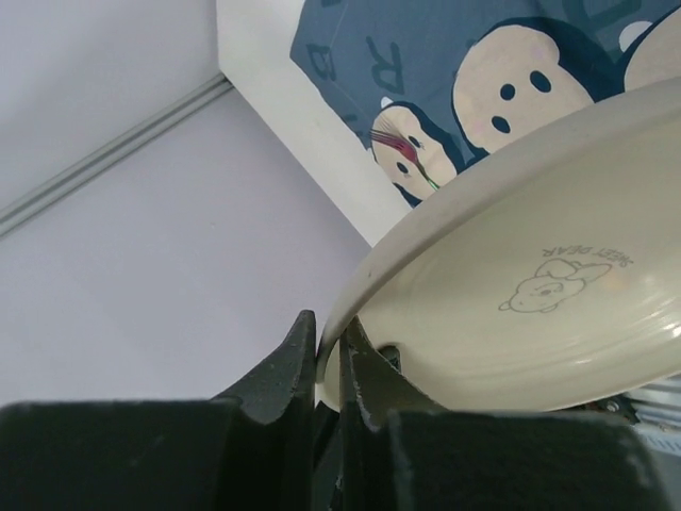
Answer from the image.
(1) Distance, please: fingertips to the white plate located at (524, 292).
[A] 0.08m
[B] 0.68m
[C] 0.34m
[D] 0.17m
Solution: [A] 0.08m
